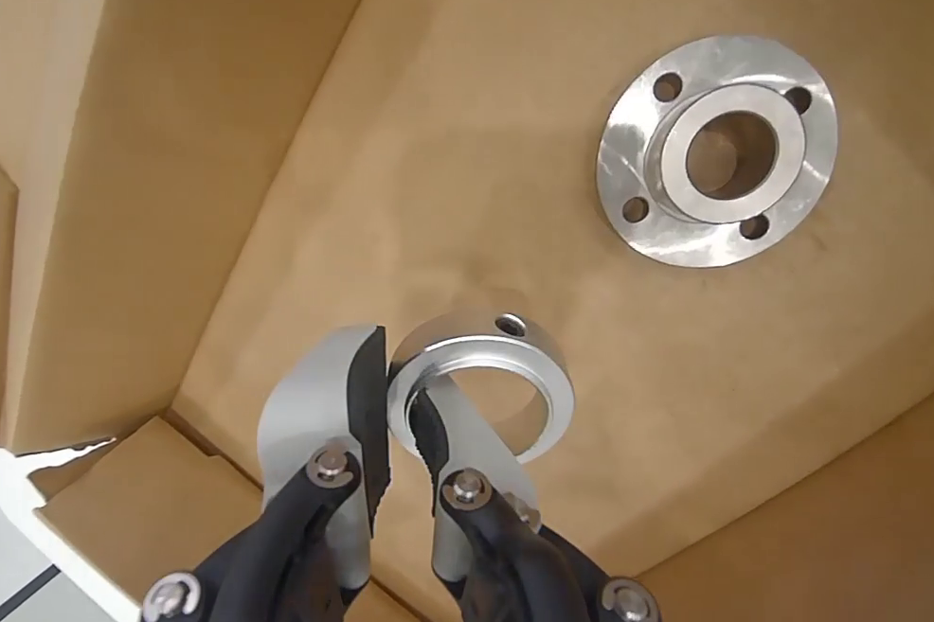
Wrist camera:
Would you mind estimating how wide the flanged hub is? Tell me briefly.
The true width of the flanged hub is 0.057 m.
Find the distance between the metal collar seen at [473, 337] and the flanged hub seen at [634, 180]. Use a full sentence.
The distance from the metal collar to the flanged hub is 0.065 m.
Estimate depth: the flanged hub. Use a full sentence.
In this image, the depth of the flanged hub is roughly 0.119 m.
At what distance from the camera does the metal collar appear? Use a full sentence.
The estimated depth of the metal collar from the camera is 0.104 m.
